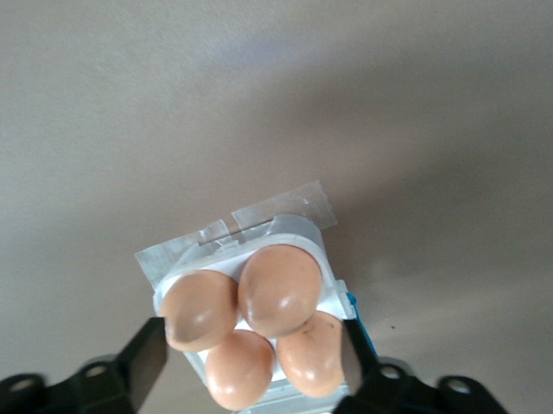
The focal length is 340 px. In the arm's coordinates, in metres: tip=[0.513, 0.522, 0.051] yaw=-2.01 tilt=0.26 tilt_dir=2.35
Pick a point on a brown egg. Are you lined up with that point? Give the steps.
Brown egg: pixel (199, 310)
Spot straight below the gripper: (256, 329)
Offset right in the picture ~ -0.030 m
Offset up in the picture ~ 0.006 m
Picture right, in the arm's axes = (cos(yaw), sin(yaw)) = (cos(-2.01), sin(-2.01)) = (-0.425, -0.905)
Picture up, in the arm's axes = (-sin(yaw), cos(yaw)) = (0.905, -0.425)
Move = offset right * picture right + offset up * picture up = -0.030 * (-0.425, -0.905) + 0.006 * (0.905, -0.425) = (0.018, 0.025) m
New position = tip + move = (0.513, 0.522) + (0.018, 0.025) = (0.531, 0.547) m
Length of the move = sqrt(0.018**2 + 0.025**2) = 0.031 m
Lined up (within 0.02 m)? 0.031 >= 0.02, so no
